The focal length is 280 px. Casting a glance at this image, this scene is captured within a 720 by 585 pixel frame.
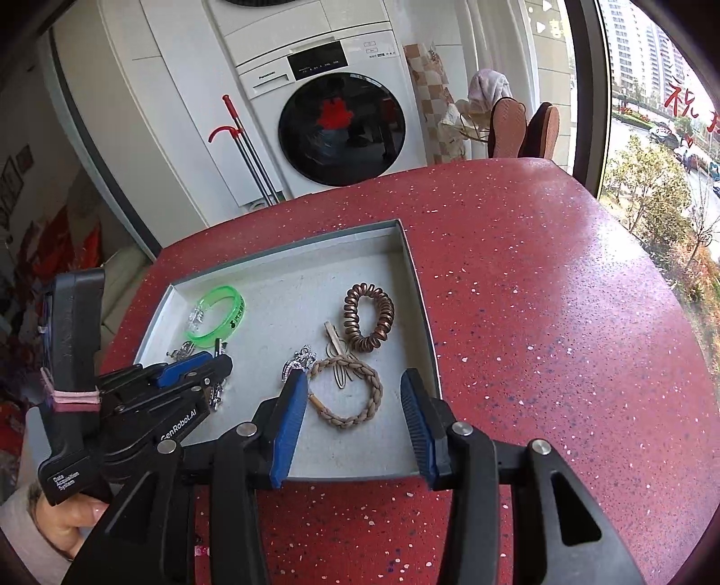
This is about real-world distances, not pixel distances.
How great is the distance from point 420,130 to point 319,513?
120.0cm

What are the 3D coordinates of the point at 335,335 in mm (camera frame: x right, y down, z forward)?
(-13, 21, 215)

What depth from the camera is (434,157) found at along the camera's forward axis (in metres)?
1.079

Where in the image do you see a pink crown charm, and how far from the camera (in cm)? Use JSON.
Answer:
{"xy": [299, 360], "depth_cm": 21.3}

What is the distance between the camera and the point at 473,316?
0.667 ft

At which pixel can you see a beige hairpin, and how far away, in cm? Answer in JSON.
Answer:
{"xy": [335, 338], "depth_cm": 21.3}

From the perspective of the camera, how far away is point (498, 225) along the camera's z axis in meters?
0.260

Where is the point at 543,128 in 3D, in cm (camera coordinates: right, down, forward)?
(52.2, -48.8, 49.8)

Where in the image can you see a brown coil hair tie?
[369,317]

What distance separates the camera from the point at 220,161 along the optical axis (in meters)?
0.988

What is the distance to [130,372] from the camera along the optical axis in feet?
0.556

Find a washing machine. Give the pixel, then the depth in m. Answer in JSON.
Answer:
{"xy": [341, 131], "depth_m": 0.919}

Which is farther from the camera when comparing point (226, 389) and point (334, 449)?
point (226, 389)

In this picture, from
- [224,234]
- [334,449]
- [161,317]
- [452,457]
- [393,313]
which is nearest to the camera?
[452,457]

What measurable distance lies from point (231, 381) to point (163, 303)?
162 millimetres

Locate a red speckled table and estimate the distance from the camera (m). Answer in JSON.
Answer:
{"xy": [540, 315], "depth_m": 0.184}

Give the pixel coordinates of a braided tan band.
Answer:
(375, 391)

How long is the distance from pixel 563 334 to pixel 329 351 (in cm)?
18.6

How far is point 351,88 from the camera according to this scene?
78.4 centimetres

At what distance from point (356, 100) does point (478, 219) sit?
87.6 cm

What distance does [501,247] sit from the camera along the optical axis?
0.240m

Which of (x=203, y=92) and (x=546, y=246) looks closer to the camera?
(x=546, y=246)

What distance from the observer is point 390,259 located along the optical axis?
0.263 m
